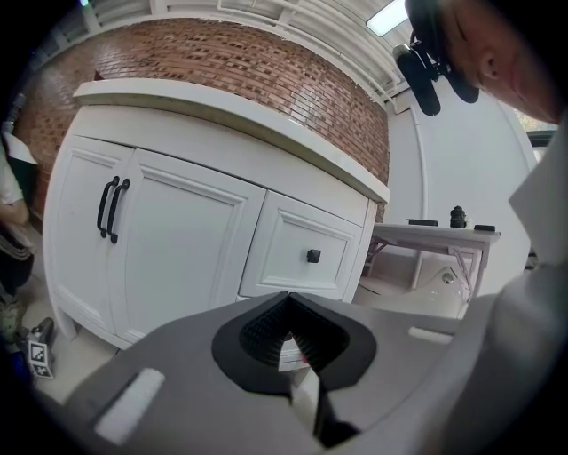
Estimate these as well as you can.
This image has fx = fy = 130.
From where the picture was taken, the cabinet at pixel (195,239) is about 218 mm away.
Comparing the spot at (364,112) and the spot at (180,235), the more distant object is the spot at (364,112).
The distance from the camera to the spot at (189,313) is 215 mm.
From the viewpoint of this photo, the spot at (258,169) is 251 mm away.
